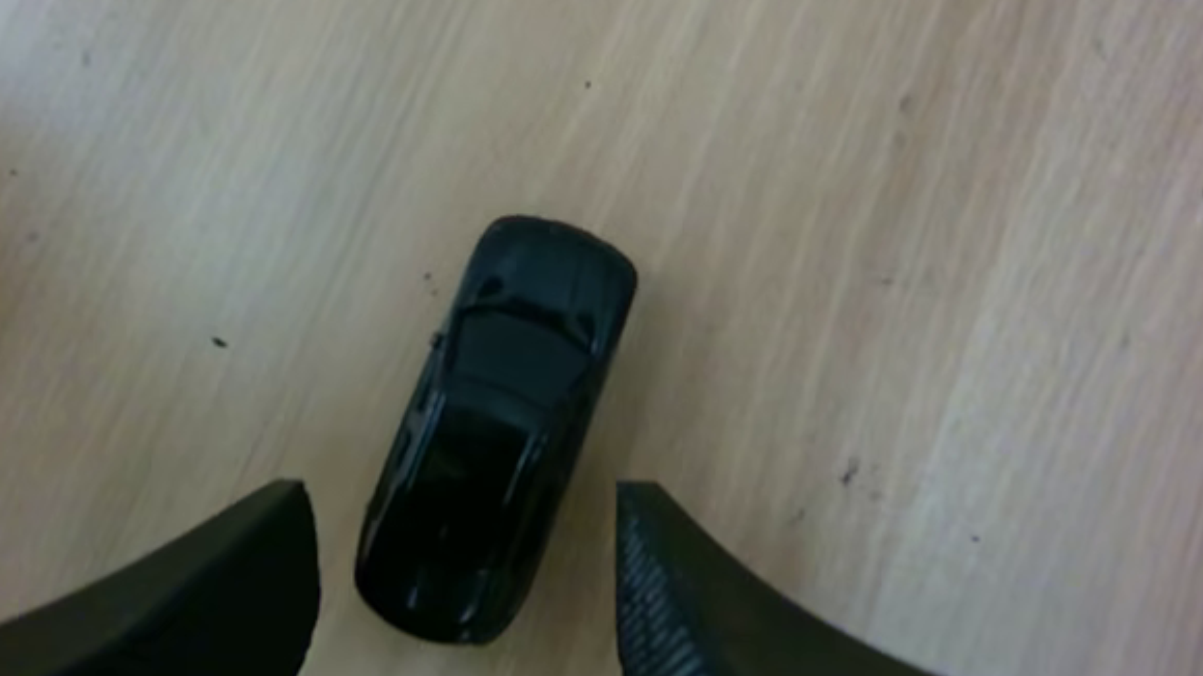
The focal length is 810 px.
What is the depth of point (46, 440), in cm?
14.5
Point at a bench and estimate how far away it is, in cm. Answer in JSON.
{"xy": [882, 100], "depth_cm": 14.2}
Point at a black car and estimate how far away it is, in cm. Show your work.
Location: (498, 413)
Edge pixels: (417, 637), (565, 225)
Size in the image = √((565 - 417)² + (637 - 225)²) = 438 px
Actual size ≈ 6.7 cm
Distance from the camera = focal length × actual size / size in the image = 810 × 6.7 / 438 = 12.4 cm
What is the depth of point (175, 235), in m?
0.148
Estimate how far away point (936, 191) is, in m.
0.140
